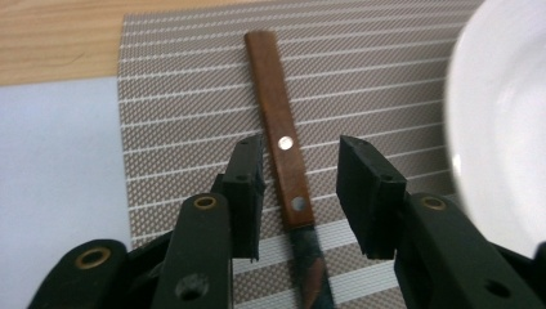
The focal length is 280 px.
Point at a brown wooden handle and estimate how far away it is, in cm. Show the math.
Pixel: (260, 40)
Edges: (259, 31), (300, 225)
Apparent span = √((300 - 259)² + (225 - 31)²) = 198 px
Physical span ≈ 9.9 cm
Depth = focal length × physical span / apparent span = 280 × 9.9 / 198 = 14.0 cm
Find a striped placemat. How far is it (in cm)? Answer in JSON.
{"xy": [366, 48], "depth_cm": 16.4}
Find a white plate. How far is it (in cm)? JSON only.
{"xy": [495, 106], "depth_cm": 13.4}
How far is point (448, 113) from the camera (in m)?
0.112
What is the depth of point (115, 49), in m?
0.149
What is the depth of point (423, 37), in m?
0.171
